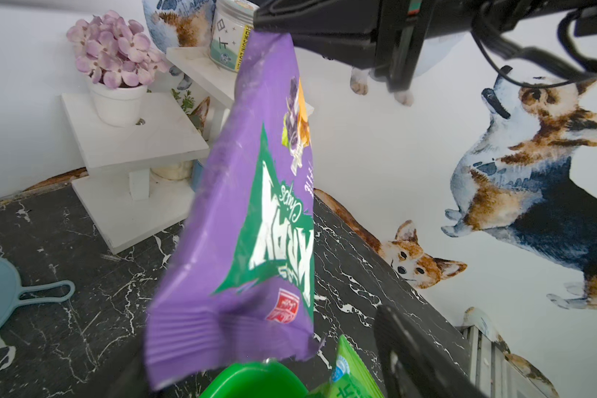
* **gripper move toward the green bag seen at [351, 387] (m; positive means right and up and forward):** (+0.056, -0.138, +0.041)
